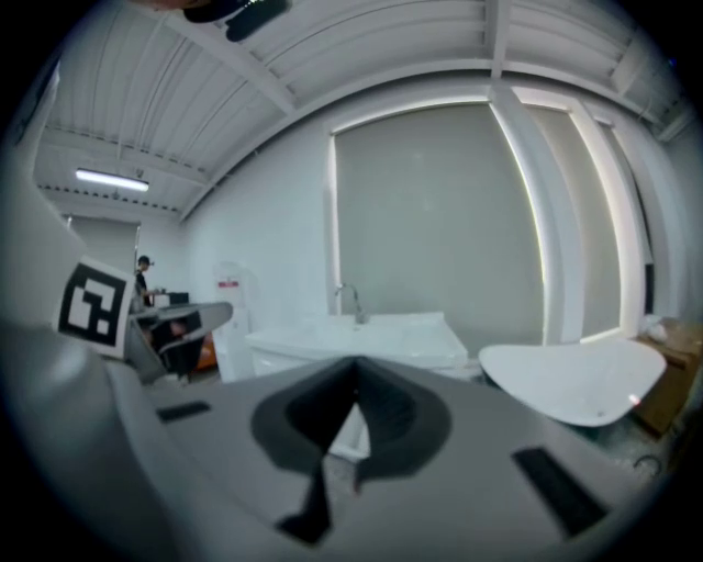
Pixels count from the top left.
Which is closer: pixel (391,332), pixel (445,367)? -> pixel (445,367)
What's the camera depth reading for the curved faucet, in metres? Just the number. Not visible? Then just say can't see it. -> 1.008
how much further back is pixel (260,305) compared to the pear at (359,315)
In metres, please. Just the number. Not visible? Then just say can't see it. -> can't see it
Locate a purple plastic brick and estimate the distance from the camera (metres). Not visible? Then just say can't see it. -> can't see it
